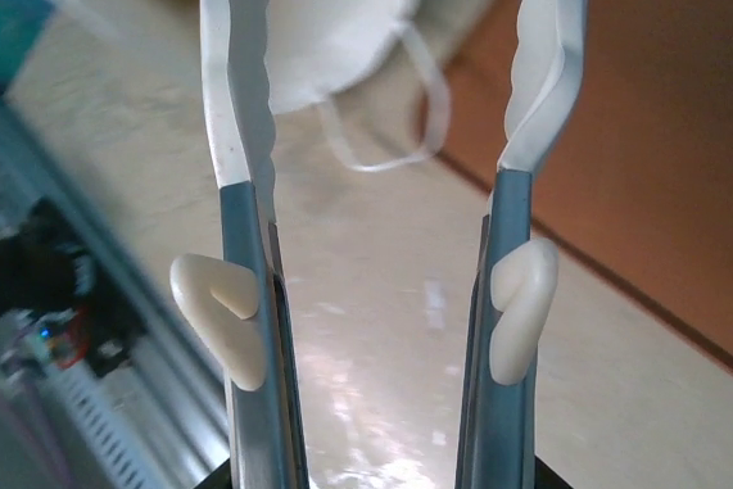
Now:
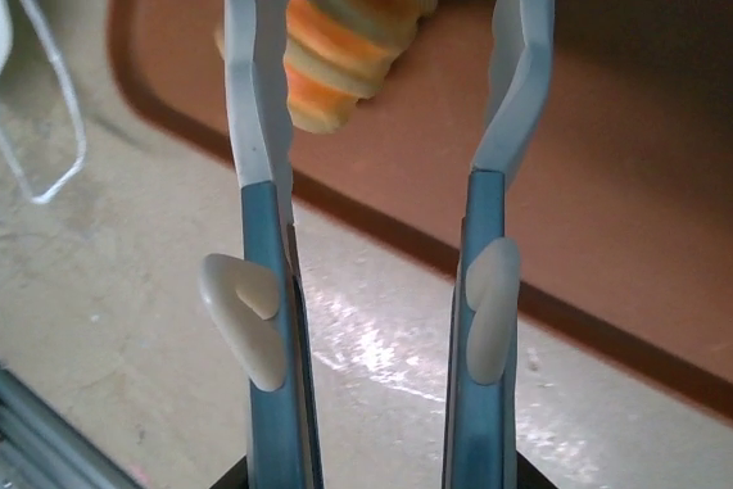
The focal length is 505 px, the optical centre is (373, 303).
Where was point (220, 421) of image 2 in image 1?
[385, 383]
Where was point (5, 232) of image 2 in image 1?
hidden
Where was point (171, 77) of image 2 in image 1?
[451, 133]
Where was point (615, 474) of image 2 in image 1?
[721, 470]
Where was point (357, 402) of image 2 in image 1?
hidden
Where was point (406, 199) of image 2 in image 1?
[611, 251]
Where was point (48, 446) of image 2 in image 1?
[181, 379]
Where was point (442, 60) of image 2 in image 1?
[662, 176]
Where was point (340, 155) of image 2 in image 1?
[570, 213]
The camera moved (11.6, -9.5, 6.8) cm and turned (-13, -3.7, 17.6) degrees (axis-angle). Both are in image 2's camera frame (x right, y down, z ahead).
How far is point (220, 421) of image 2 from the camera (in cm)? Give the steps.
Match in image 1: (385, 383)
Lens distortion: small
Without the rotation = (385, 383) rotated by (13, 3.7, -17.6) degrees = (423, 257)
Shift in x = 423 - 220 = 203 px
Pixels from centre = 423 - 373 = 50 px
Depth = (focal length * move right - pixels from centre * move ahead) / shift = (505 * 11.6 - 50 * 6.8) / 203 = (5858 - 340) / 203 = 5518 / 203 = 27.2 cm
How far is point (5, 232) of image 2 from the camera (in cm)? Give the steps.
Match in image 1: hidden, so can't triangulate
Depth by eye ≈ 32.0 cm
